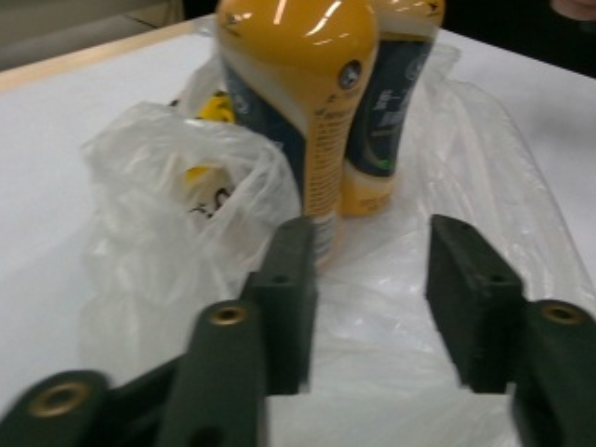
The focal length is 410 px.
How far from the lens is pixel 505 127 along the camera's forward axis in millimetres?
344

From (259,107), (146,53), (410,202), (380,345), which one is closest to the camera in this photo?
(259,107)

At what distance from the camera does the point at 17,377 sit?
0.179m

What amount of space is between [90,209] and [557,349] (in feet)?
0.826

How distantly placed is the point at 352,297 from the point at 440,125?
0.200m

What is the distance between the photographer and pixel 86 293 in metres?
0.209

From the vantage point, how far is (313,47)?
134 mm

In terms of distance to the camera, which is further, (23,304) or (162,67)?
(162,67)

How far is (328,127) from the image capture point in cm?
15.7

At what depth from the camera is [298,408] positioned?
0.171 m

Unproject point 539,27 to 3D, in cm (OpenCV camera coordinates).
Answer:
(30.4, -24.8, 48.1)

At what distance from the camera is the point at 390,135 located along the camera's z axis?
21.7 centimetres

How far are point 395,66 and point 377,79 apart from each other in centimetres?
1.0

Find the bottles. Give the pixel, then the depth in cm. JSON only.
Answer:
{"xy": [311, 103], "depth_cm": 14.5}

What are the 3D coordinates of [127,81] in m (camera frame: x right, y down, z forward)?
(-0.144, -0.121, 0.356)

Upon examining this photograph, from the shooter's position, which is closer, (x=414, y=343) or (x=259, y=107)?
(x=259, y=107)

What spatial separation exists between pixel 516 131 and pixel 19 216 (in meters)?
0.372

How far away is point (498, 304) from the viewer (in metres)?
0.071
